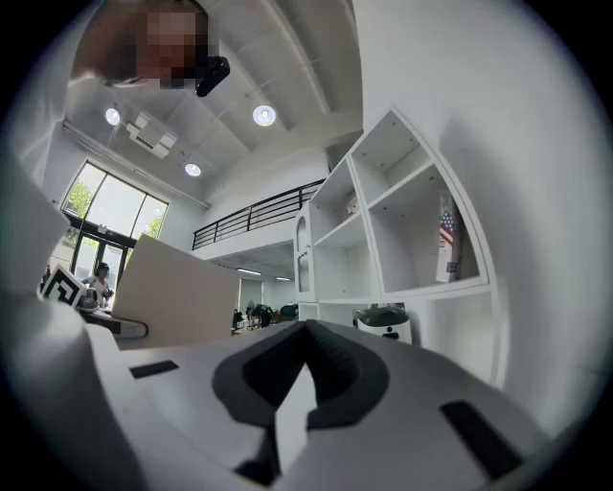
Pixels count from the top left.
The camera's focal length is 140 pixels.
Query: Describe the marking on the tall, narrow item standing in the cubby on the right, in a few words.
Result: American flag-style stars and stripes
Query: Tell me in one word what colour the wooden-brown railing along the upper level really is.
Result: Black
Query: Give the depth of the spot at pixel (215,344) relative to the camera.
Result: 6.1 centimeters
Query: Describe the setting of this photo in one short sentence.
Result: It is a bright indoor space with a high ceiling, large windows and an upper level.
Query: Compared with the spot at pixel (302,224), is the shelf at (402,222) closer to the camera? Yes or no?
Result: Yes
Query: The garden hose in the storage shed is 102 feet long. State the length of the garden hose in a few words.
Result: 102 feet
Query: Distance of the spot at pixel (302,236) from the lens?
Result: 103.5 centimeters
